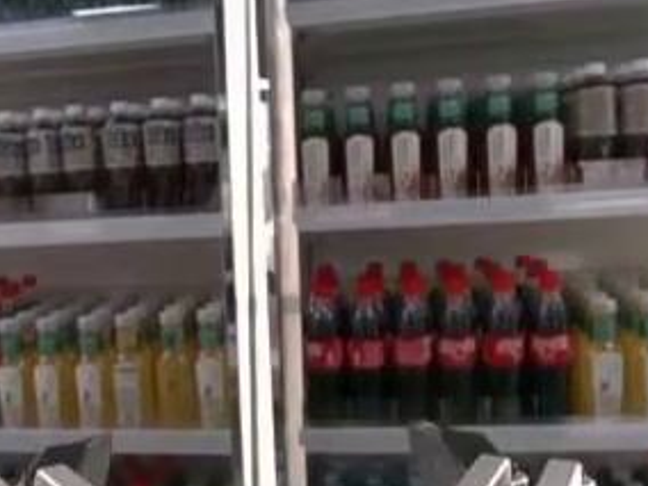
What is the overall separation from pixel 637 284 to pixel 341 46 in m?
0.642

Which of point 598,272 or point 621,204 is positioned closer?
point 621,204

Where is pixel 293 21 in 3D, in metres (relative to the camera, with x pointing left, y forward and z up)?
(0.051, 1.189, 0.340)

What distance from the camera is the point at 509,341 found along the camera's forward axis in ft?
3.888

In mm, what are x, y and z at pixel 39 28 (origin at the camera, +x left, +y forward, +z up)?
(490, 1276, 368)

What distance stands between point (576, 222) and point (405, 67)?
0.437 meters

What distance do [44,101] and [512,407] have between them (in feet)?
3.554

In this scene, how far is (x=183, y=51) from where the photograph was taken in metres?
1.405

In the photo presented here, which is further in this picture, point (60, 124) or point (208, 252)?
point (208, 252)

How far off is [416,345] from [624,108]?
0.477m

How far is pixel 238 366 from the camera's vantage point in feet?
3.537

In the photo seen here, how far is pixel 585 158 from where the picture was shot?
4.024 feet

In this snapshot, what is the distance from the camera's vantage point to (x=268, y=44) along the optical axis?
1186 millimetres

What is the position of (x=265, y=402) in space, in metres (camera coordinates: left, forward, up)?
(0.088, 1.106, -0.236)

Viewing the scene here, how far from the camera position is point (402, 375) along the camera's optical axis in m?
1.203

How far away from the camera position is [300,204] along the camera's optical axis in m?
1.227

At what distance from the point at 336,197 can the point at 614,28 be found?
0.616m

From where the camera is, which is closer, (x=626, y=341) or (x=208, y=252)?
(x=626, y=341)

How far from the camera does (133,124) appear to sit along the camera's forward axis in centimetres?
127.5

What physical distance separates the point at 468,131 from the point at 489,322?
30.6cm

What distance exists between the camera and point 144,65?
1485mm
